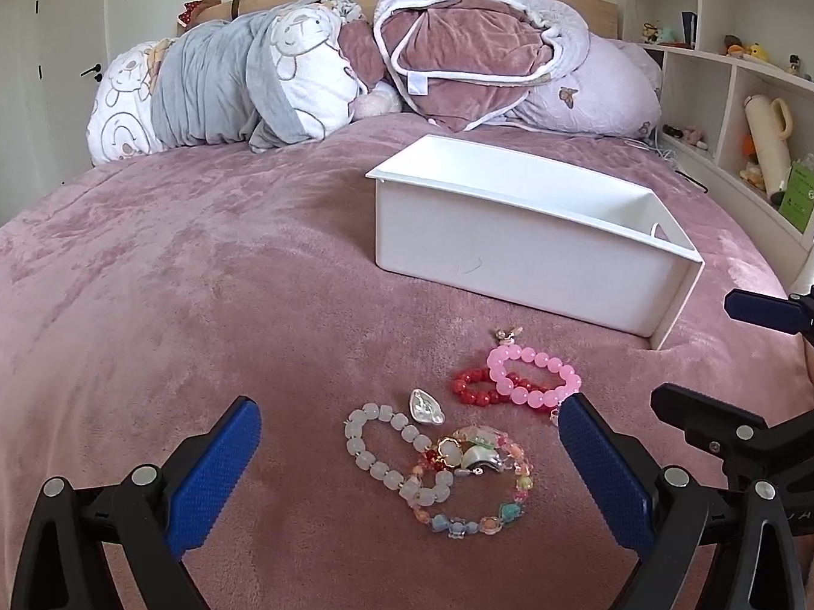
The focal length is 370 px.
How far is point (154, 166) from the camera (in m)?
0.784
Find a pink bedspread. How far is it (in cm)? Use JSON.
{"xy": [173, 283], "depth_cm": 29.2}
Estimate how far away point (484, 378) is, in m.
0.257
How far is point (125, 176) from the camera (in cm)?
73.4
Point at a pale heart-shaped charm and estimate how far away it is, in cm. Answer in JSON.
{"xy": [424, 408], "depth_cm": 23.1}
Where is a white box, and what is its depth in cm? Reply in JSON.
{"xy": [501, 223], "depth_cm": 28.4}
